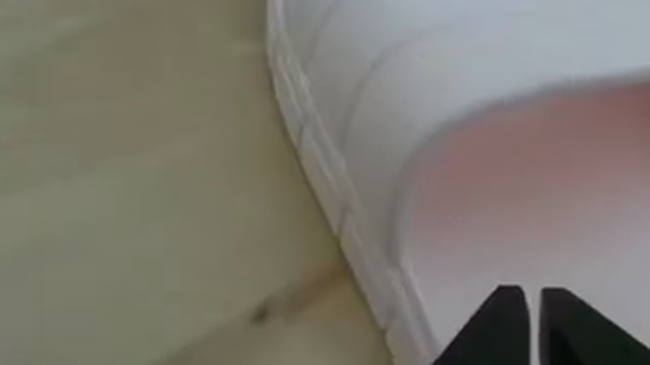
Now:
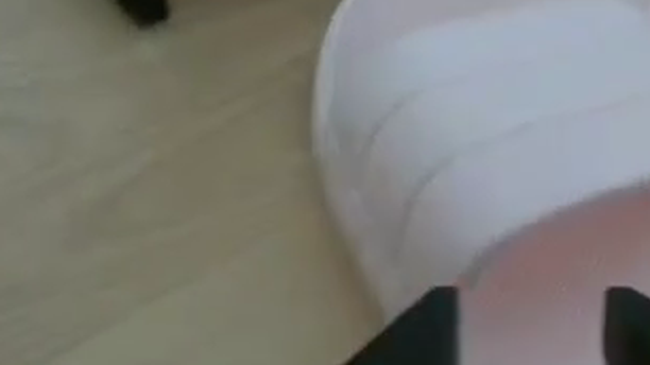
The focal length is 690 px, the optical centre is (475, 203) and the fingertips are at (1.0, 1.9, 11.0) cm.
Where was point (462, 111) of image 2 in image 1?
out of view
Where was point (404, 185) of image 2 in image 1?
[360, 59]
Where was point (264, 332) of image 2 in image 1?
[200, 214]
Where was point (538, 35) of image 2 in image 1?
out of view
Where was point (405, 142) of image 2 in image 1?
[364, 17]
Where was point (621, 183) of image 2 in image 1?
[583, 77]
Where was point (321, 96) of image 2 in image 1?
out of view
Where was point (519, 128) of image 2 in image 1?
[484, 16]
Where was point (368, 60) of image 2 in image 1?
out of view
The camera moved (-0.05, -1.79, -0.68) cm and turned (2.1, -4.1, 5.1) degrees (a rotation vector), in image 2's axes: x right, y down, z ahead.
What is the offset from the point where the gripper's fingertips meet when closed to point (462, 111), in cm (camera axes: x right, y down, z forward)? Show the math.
In image 1: out of view, so can't triangulate
Depth by eye ≈ 15.4 cm
Right of the camera = (x - centre x) × depth / focal length = (462 - 475) × 15.4 / 690 = -0.3 cm
Down from the camera = (y - centre y) × depth / focal length = (111 - 203) × 15.4 / 690 = -2.1 cm
From the fingertips = (right, down, depth) - fingertips = (-0.3, -2.1, 15.4) - (1.0, 1.9, 11.0) = (-1.3, -4.0, 4.4) cm
Between the fingers? no
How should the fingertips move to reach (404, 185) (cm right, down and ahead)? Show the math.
In image 1: (360, 59)
Lens distortion: small
Without the rotation = (360, 59) rotated by (-2.1, 4.1, -5.1) degrees = (400, 95)
Disparity in y = 95 - 185 = -90 px
Pixels from centre = 95 - 203 = -108 px
Depth = (focal length × move down - pixels from centre × move ahead) / disparity = (690 × (-1.79) - (-108) × (-0.68)) / (-90) = (-1235.1 - 73.44) / (-90) = -1308.54 / (-90) = 14.5 cm
Right of the camera = (x - centre x) × depth / focal length = (404 - 475) × 14.5 / 690 = -1.5 cm
Down from the camera = (y - centre y) × depth / focal length = (185 - 203) × 14.5 / 690 = -0.4 cm
From the fingertips = (right, down, depth) - fingertips = (-1.5, -0.4, 14.5) - (1.0, 1.9, 11.0) = (-2.5, -2.3, 3.5) cm
Between the fingers? no
